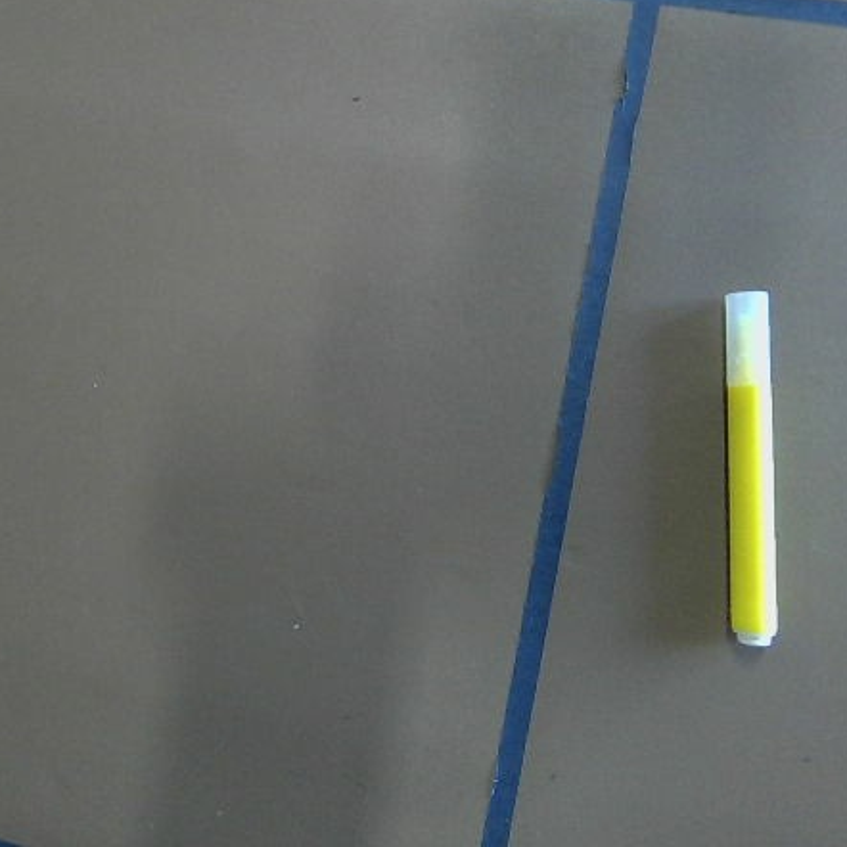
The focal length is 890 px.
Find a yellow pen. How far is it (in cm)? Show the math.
Location: (748, 347)
Endpoints: (746, 292), (754, 644)
Size in the image = √((754 - 746)² + (644 - 292)²) = 352 px
Actual size ≈ 13.2 cm
Depth = focal length · actual size / size in the image = 890 · 13.2 / 352 = 33.4 cm
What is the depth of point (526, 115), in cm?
35.9
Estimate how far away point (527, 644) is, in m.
0.348
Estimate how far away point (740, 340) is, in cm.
33.6
